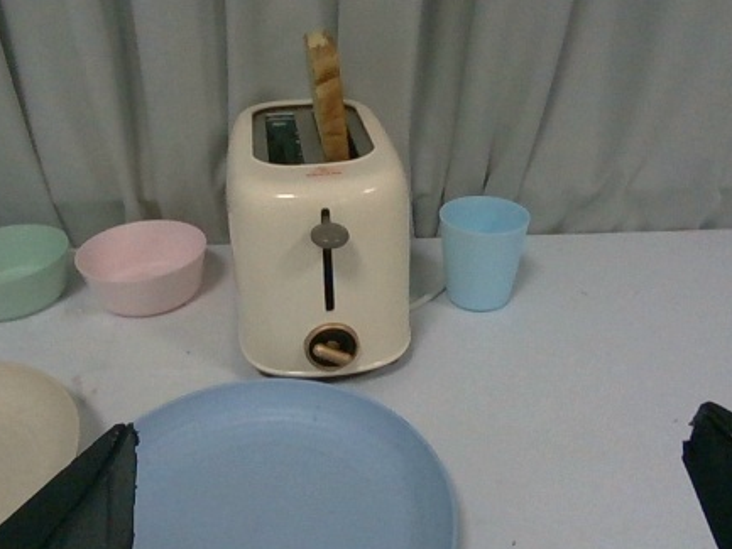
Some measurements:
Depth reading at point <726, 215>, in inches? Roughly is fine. 29 inches.
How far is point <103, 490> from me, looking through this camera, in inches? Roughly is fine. 3 inches.
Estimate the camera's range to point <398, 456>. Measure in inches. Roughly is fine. 17 inches.
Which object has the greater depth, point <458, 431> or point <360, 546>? Point <458, 431>.
